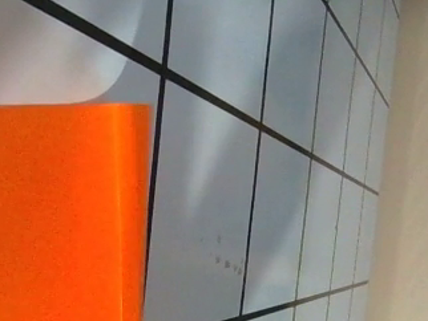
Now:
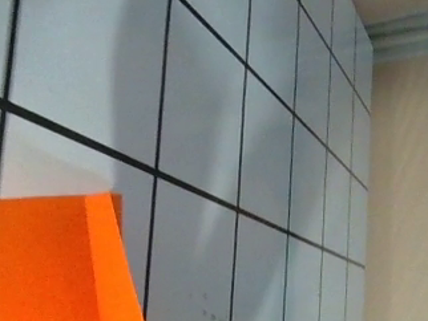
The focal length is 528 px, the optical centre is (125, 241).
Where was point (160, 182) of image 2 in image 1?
[168, 85]
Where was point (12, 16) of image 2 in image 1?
out of view
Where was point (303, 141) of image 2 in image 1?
[334, 44]
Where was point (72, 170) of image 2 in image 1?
[42, 64]
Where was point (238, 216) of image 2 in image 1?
[261, 137]
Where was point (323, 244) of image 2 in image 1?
[344, 169]
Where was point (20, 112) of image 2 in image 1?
out of view
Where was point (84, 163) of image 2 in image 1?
[61, 54]
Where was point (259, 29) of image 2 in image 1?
out of view
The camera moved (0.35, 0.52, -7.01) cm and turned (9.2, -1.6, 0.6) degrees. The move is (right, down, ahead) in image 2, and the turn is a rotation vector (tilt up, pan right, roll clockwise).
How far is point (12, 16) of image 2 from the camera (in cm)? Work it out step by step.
Match in image 1: out of view, so can't triangulate
Depth ≈ 18.7 cm
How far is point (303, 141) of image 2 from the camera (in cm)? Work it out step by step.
Match in image 1: (334, 44)
Lens distortion: small
Without the rotation = (334, 44) rotated by (-9.2, 1.6, -0.6) degrees = (340, 132)
Shift in x = 340 − 303 = 37 px
Pixels from centre = 340 − 125 = 215 px
Depth = (focal length × move right − pixels from centre × move ahead) ÷ shift = (528 × 0.35 − 215 × (-7.01)) ÷ 37 = (184.8 − (-1507.15)) ÷ 37 = 1691.95 ÷ 37 = 45.7 cm
